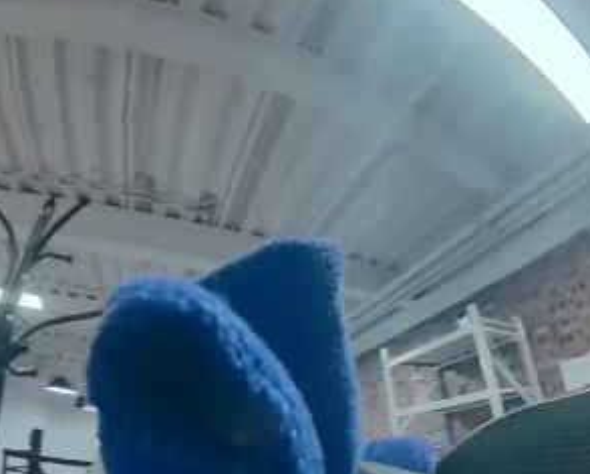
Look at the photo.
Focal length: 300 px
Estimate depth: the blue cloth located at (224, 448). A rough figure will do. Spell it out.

five centimetres

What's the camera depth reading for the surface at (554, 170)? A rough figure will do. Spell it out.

one hundred fifty-nine centimetres

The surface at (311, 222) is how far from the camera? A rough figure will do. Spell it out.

two hundred seventy-one centimetres

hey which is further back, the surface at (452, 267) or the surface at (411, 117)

the surface at (452, 267)

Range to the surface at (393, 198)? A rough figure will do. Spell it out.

two hundred forty-six centimetres

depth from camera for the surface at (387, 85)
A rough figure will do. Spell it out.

one hundred seventy-one centimetres

